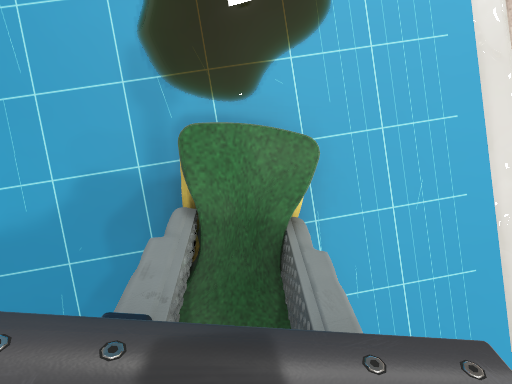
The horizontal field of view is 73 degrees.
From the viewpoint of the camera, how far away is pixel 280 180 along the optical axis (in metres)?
0.148

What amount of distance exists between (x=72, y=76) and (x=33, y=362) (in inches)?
7.16

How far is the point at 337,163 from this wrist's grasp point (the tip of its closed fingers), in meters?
0.085

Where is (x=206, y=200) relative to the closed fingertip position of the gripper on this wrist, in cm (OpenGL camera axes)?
(-1.2, 1.5, 1.8)

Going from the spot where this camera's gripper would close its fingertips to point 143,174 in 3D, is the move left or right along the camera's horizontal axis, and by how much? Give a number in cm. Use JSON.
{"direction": "left", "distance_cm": 5.8}

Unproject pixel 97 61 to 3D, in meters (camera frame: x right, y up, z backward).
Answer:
(-0.091, 0.075, -0.200)

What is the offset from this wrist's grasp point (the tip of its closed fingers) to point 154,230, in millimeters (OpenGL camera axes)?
(-53, -5, -45)

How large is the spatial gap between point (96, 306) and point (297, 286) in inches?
5.87

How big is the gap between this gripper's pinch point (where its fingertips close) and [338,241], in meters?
0.081

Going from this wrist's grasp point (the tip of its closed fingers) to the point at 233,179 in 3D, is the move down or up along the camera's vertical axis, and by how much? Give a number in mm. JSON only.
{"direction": "up", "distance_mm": 24}

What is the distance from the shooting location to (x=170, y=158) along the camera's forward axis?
0.676ft

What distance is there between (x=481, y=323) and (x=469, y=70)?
6.41 inches

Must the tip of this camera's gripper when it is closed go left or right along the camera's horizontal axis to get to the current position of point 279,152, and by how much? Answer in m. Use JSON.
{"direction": "right", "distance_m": 0.018}

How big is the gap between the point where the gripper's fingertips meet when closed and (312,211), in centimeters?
6.8

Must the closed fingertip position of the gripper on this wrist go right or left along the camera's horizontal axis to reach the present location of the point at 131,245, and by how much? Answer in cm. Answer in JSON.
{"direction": "left", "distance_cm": 6.6}

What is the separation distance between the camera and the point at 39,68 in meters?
0.198

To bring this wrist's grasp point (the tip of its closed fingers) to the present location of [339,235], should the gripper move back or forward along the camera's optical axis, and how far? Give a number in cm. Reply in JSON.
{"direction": "forward", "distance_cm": 5.4}

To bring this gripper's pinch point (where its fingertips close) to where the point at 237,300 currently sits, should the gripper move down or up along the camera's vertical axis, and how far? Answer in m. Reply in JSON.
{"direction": "down", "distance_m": 0.029}

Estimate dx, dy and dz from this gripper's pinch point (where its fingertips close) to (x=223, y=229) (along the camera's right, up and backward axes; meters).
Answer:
(-0.006, 0.002, 0.015)

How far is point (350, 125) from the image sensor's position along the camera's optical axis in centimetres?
21.3
